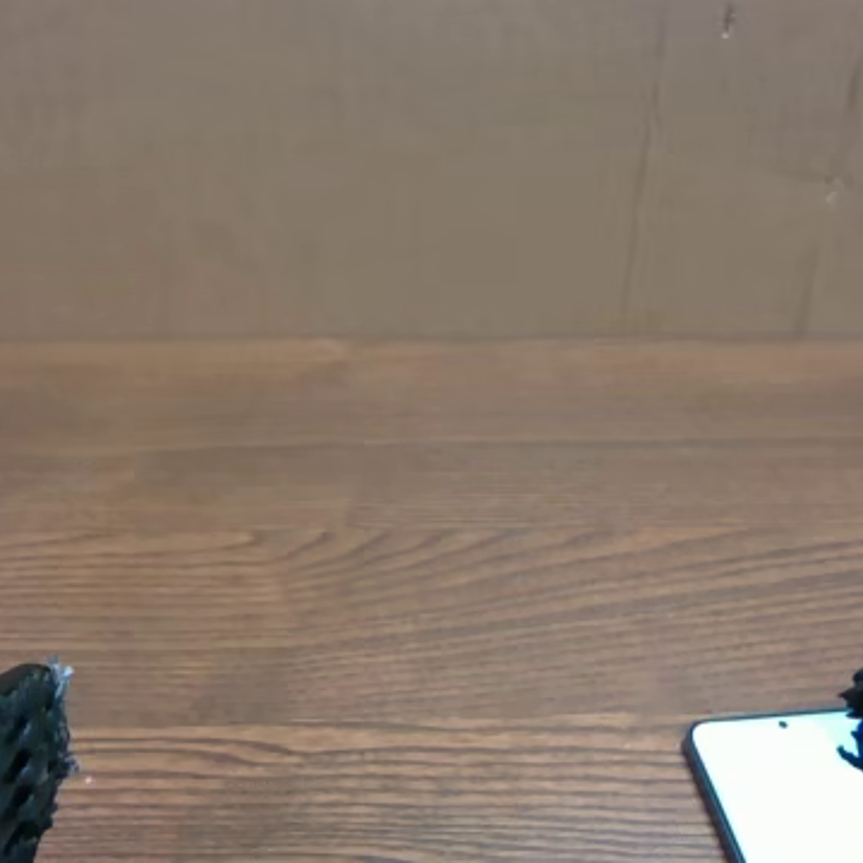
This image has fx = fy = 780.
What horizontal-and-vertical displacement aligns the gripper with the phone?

right 12.1 centimetres, then down 16.0 centimetres

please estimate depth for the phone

approx. 26.8 centimetres

